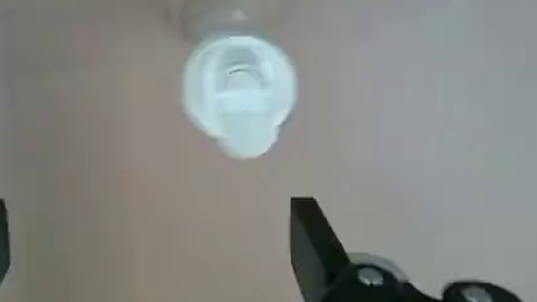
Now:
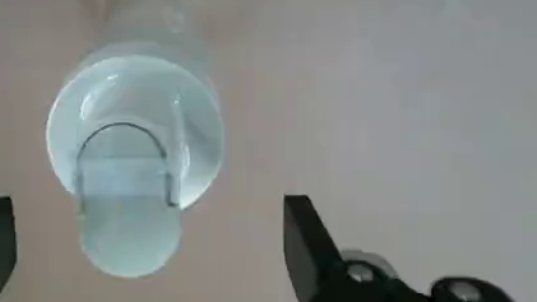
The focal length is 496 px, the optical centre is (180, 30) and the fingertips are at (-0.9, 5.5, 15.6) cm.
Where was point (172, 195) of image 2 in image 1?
[272, 114]
